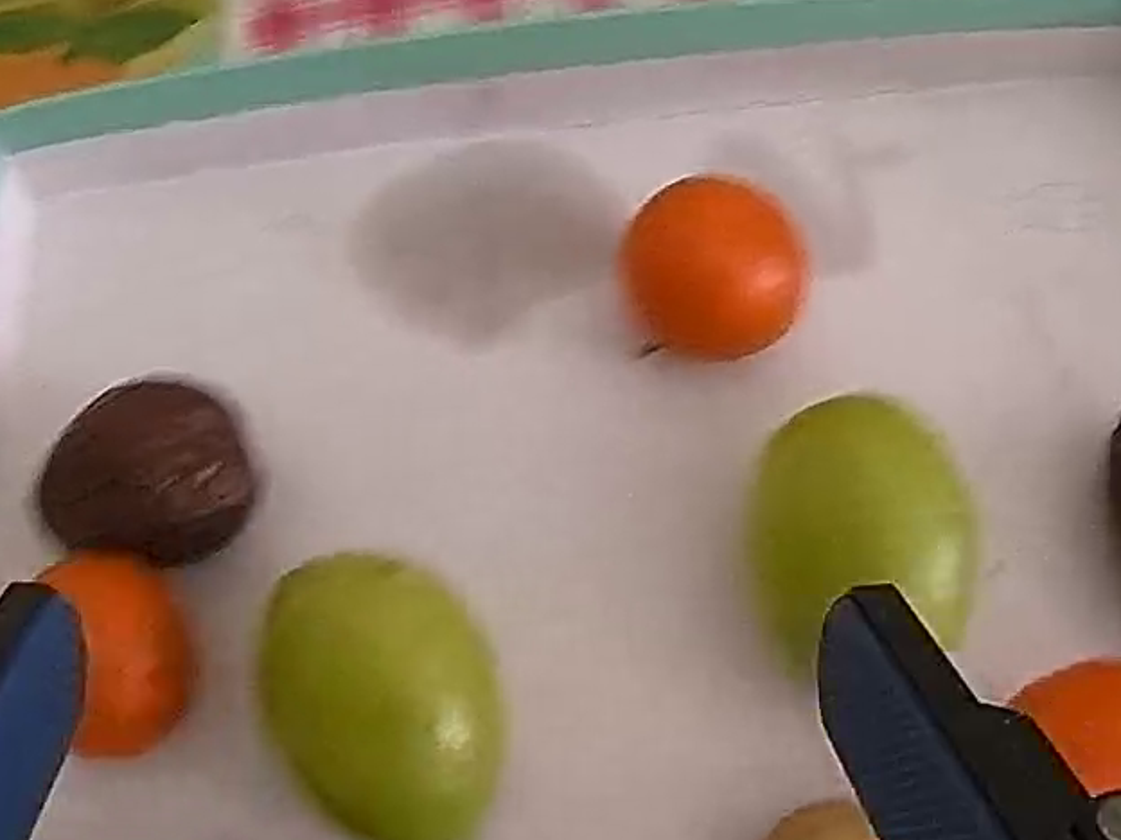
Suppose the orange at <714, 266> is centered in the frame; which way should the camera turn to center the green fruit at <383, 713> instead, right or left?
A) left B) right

A)

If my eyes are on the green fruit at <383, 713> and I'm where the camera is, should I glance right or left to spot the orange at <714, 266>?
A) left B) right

B)

